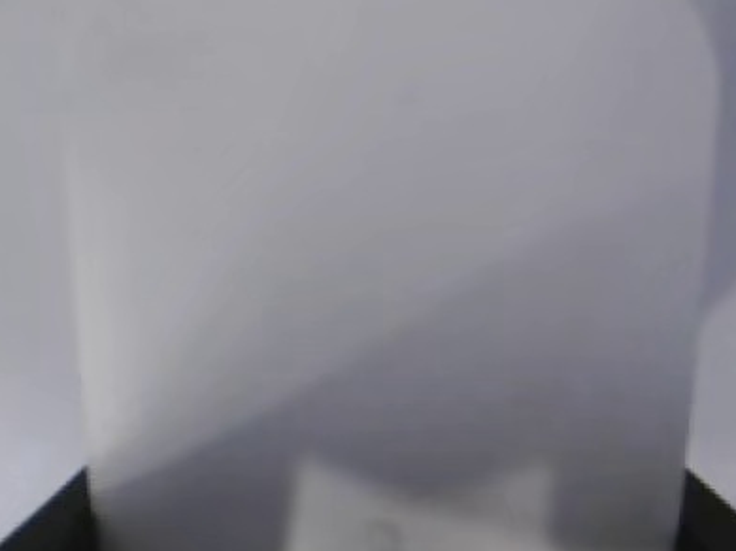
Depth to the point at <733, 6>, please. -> around 6.8 inches
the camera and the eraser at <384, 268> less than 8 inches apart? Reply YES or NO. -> YES
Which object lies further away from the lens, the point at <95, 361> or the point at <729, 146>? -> the point at <729, 146>
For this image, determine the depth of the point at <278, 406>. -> around 3.6 inches
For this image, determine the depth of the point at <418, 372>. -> around 3.6 inches
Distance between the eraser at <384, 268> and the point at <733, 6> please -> around 4.6 inches
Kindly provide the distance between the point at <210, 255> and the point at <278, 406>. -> around 0.7 inches
